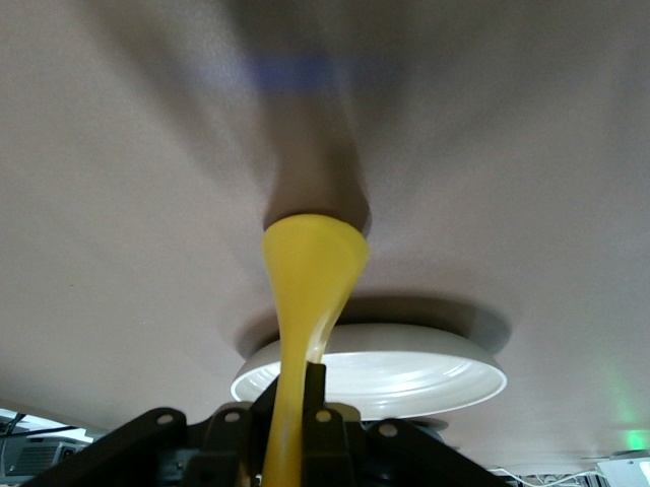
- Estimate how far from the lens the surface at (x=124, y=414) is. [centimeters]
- Approximately 47.7cm.
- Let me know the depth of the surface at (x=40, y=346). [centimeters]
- Approximately 27.8cm.
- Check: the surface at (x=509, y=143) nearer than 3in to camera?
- No.
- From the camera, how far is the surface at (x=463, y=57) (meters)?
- Approximately 0.103m.
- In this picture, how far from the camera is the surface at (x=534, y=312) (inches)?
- Approximately 9.4in.
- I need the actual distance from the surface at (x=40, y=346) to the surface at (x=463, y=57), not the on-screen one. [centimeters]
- Approximately 32.2cm.
